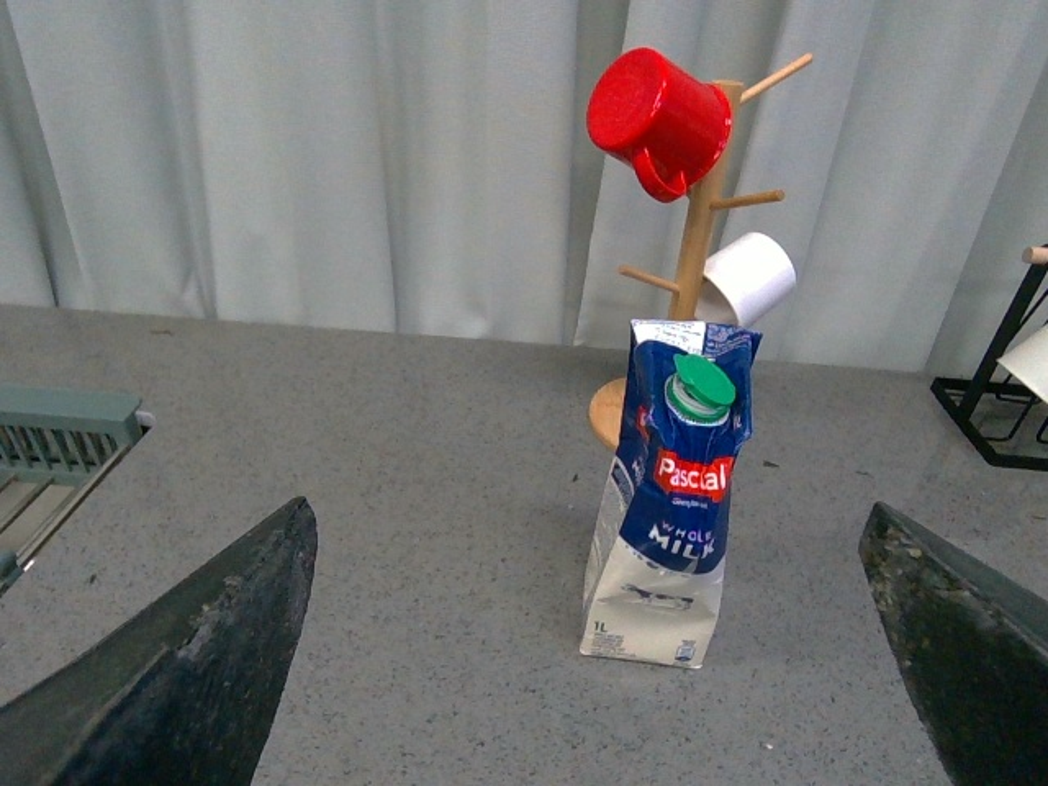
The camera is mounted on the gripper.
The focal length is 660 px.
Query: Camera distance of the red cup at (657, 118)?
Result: 396 mm.
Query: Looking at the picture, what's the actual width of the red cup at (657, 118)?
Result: 91 mm.
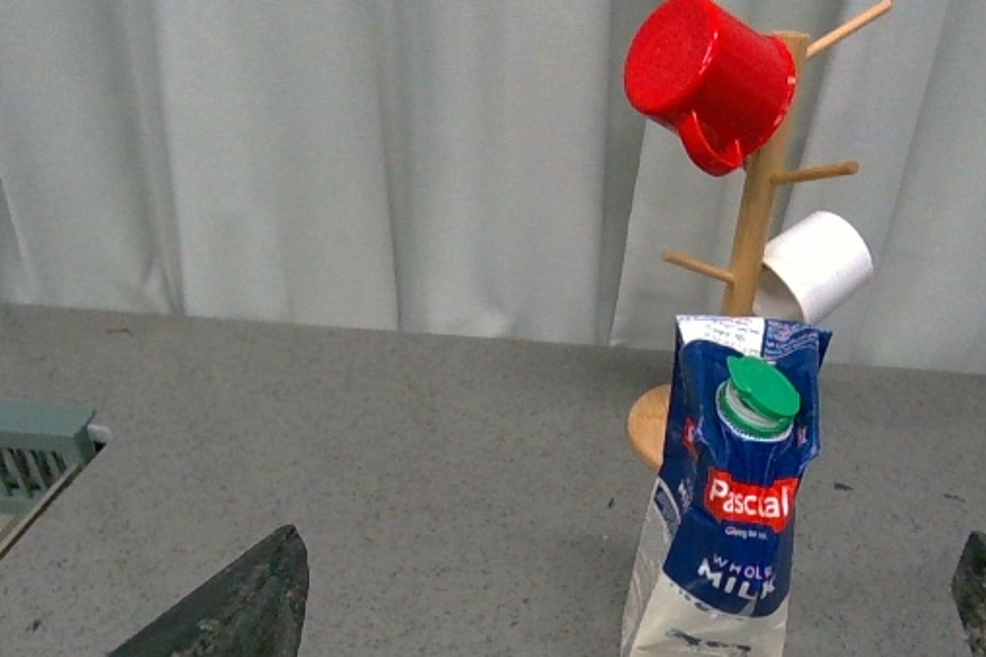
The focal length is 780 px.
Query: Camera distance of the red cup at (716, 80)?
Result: 400 mm.
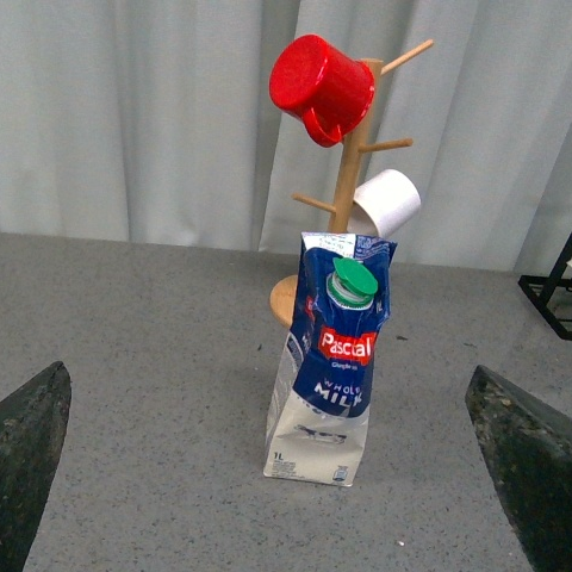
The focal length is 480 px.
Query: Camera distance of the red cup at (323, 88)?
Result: 399 mm.
